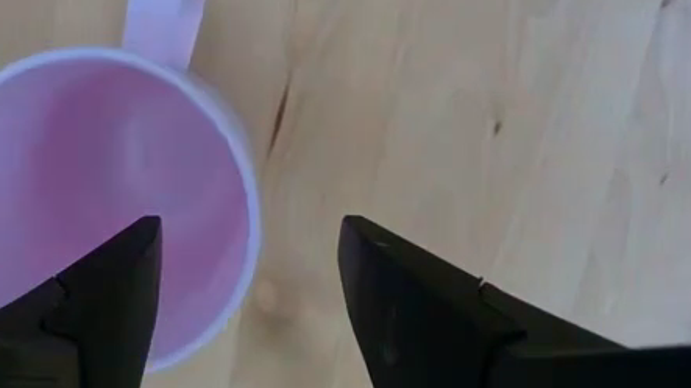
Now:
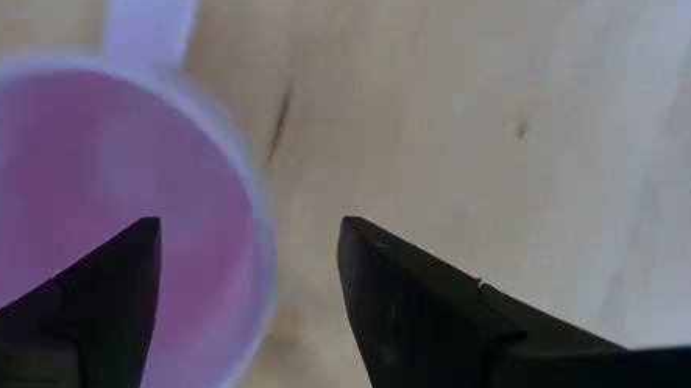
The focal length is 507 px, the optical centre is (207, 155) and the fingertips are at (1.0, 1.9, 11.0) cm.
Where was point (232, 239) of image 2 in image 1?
[233, 223]
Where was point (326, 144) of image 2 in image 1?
[321, 139]
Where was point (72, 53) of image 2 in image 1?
[94, 52]
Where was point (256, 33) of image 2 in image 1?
[256, 36]
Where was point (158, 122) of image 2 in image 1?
[169, 116]
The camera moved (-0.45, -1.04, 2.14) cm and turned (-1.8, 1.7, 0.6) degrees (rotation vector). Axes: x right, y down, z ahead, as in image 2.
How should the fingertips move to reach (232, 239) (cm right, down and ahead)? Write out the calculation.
In image 1: (233, 223)
Lens distortion: small
Corrected for the turn = (233, 223) rotated by (1.8, -1.7, -0.6) degrees = (218, 207)
Shift in y = 207 - 239 = -32 px
Pixels from centre = 207 - 155 = 52 px
Depth = (focal length · move down - pixels from centre · move ahead) / shift = (507 · (-1.04) - 52 · 2.14) / (-32) = (-527.28 - 111.28) / (-32) = -638.56 / (-32) = 20.0 cm
Right of the camera = (x - centre x) · depth / focal length = (232 - 207) · 20.0 / 507 = 1.0 cm
Down from the camera = (y - centre y) · depth / focal length = (239 - 155) · 20.0 / 507 = 3.3 cm
From the fingertips = (right, down, depth) - fingertips = (1.0, 3.3, 20.0) - (1.0, 1.9, 11.0) = (0.0, 1.4, 9.0) cm
Between the fingers? no
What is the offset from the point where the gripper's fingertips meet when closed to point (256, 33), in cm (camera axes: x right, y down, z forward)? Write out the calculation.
In image 1: (256, 36)
Lens distortion: small
Corrected for the turn = (256, 36) rotated by (1.8, -1.7, -0.6) degrees = (240, 19)
Shift in x = 240 - 256 = -16 px
Pixels from centre = 240 - 207 = 33 px
Depth = (focal length · move right - pixels from centre · move ahead) / shift = (507 · (-0.45) - 33 · 2.14) / (-16) = (-228.15 - 70.62) / (-16) = -298.77 / (-16) = 18.7 cm
Right of the camera = (x - centre x) · depth / focal length = (256 - 207) · 18.7 / 507 = 1.8 cm
Down from the camera = (y - centre y) · depth / focal length = (33 - 155) · 18.7 / 507 = -4.5 cm
From the fingertips = (right, down, depth) - fingertips = (1.8, -4.5, 18.7) - (1.0, 1.9, 11.0) = (0.8, -6.4, 7.7) cm
Between the fingers? no
